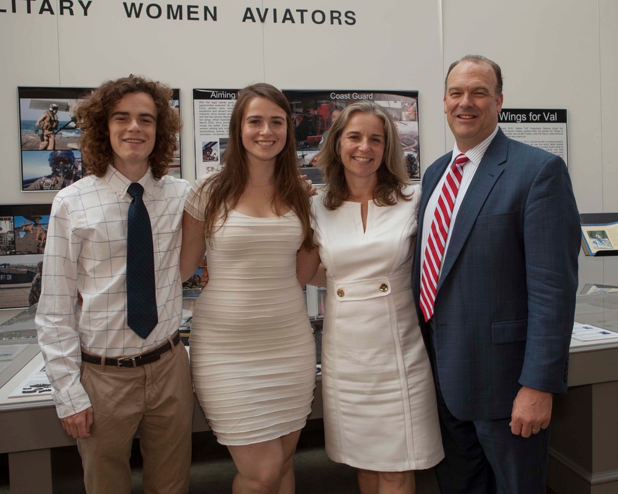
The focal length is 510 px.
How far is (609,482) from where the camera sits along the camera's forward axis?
2.36 m

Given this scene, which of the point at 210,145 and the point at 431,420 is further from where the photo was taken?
the point at 210,145

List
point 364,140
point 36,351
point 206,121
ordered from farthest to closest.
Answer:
point 206,121
point 36,351
point 364,140

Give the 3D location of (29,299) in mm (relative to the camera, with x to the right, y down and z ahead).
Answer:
(-1662, 310, 3059)

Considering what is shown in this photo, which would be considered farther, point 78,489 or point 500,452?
point 78,489

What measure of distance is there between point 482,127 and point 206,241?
3.28 ft

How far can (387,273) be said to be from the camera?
181cm

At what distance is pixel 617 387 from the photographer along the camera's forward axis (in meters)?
2.28

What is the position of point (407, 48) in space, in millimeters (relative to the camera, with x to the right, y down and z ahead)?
(655, -1320, 3418)

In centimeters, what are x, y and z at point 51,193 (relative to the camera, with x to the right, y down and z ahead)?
(-151, -31, 301)

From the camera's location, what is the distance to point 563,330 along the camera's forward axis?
4.85 feet

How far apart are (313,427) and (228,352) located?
5.98ft

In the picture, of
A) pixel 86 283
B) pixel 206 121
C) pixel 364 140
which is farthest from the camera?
pixel 206 121

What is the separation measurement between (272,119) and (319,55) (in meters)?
1.69

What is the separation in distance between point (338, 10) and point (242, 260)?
2239mm

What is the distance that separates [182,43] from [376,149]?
180cm

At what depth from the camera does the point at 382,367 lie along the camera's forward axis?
1.77 meters

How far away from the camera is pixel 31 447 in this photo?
5.67ft

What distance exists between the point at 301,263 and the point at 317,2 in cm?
209

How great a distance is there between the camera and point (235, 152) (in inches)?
73.0

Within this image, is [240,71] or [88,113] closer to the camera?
[88,113]

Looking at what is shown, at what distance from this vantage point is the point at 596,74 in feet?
12.3

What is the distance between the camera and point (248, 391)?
175 centimetres
